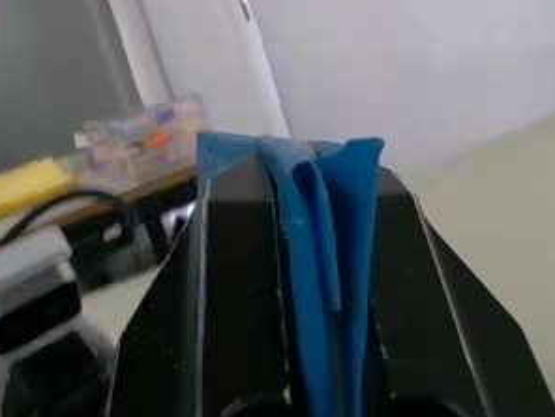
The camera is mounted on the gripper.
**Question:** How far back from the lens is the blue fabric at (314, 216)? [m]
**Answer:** Approx. 0.072m

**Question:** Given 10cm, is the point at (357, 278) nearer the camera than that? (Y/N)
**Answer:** Y

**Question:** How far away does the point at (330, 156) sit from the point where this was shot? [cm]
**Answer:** Approx. 7.7cm

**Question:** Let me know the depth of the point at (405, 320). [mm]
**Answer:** Approx. 67mm

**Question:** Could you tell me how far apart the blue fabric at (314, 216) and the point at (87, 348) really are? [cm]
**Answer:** Approx. 27.7cm

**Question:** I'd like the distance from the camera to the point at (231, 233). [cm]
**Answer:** Approx. 7.3cm

